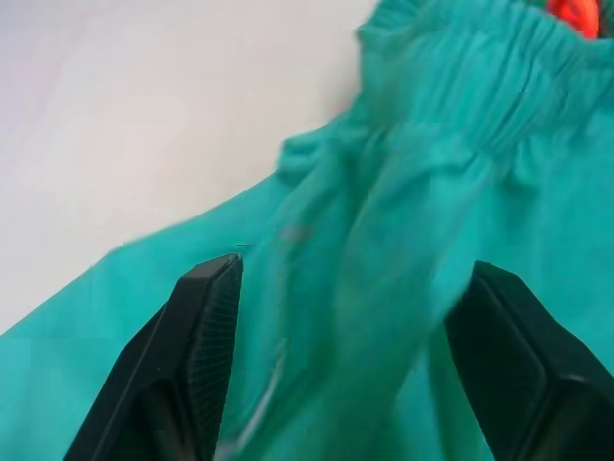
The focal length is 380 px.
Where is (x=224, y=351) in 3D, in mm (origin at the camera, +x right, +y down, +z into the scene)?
(-19, 27, 85)

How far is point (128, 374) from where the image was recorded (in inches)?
2.41

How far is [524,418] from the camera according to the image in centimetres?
6.3

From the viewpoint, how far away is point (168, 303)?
0.239 feet

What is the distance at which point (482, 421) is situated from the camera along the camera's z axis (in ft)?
0.248

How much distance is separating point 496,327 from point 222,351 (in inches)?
2.23

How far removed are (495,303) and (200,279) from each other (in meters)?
0.058

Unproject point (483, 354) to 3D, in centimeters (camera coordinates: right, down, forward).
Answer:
(3.5, 2.4, 7.5)

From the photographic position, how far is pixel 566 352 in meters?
0.062

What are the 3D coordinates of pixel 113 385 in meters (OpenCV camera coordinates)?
(-0.031, 0.025, 0.060)

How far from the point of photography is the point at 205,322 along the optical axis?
0.071 metres

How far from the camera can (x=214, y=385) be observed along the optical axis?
0.252 feet

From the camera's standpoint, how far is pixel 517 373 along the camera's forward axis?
0.214 ft

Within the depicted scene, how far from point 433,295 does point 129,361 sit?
0.059 meters

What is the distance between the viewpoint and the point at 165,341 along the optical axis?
6.5 cm

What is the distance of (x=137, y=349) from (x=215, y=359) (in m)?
0.018

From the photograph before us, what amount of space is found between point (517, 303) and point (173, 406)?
0.064 meters

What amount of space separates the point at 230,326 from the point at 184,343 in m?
0.025
